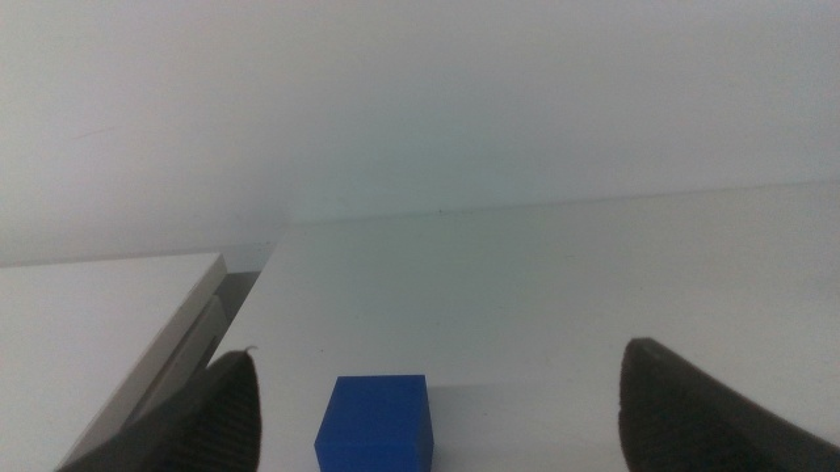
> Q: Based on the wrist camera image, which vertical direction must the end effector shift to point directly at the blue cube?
down
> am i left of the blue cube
no
